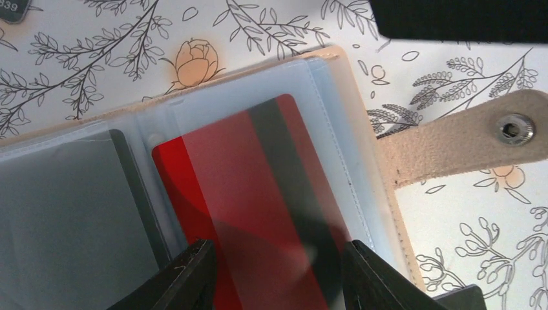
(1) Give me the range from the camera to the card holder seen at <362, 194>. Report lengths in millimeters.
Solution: Approx. 111 millimeters.
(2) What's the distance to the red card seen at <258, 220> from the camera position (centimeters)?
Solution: Approx. 9.7 centimeters.
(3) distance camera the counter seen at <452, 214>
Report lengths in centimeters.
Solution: Approx. 11.6 centimeters.
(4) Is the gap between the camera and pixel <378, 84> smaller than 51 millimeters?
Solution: No.
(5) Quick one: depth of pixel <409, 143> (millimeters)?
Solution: Approx. 112 millimeters.
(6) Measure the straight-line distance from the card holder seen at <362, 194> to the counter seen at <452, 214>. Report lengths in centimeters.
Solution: Approx. 4.1 centimeters.
